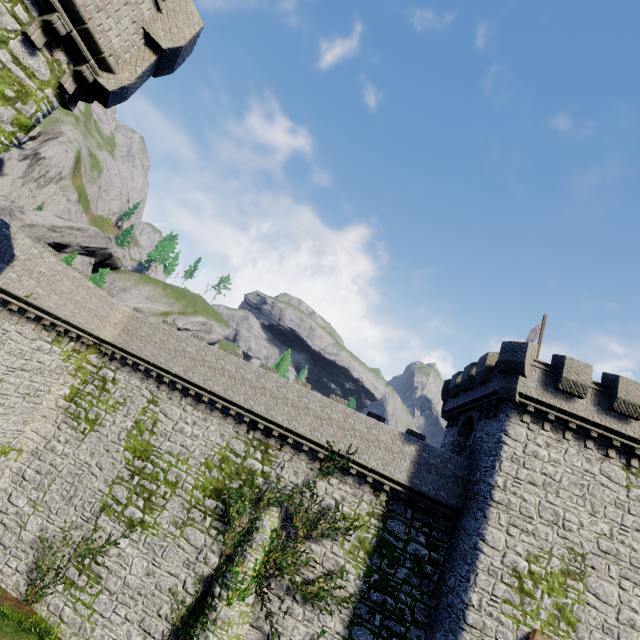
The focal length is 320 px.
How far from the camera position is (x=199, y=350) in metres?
21.2

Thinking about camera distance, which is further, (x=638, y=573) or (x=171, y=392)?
(x=171, y=392)

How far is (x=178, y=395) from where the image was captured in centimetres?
2061

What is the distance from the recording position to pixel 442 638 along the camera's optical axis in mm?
13977

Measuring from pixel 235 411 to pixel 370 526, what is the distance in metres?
10.0

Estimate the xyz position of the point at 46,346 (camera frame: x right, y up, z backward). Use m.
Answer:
(-16.07, -1.56, -18.80)

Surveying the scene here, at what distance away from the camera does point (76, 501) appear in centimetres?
1845

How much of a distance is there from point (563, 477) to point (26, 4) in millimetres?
24441

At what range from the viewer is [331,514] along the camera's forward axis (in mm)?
17703

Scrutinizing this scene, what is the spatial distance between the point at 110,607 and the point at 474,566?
717 inches

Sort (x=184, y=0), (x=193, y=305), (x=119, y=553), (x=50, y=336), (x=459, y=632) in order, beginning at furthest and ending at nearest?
(x=193, y=305), (x=50, y=336), (x=119, y=553), (x=459, y=632), (x=184, y=0)

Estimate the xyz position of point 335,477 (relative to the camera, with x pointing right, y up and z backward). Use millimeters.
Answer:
(892, -9067, -18422)

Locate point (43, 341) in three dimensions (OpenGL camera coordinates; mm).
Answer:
(-15999, -1244, -18516)

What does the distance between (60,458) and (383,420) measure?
20685 millimetres

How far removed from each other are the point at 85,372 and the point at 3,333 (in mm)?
5725

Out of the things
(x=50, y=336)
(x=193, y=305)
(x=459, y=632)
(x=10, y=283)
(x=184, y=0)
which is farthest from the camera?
(x=193, y=305)

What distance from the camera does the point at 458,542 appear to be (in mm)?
16125

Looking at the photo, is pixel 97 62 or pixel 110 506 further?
pixel 110 506

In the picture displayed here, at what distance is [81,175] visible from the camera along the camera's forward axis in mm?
72000

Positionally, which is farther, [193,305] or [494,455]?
[193,305]

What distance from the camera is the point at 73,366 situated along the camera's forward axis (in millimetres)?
20953

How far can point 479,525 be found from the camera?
588 inches

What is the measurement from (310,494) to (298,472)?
4.42 feet
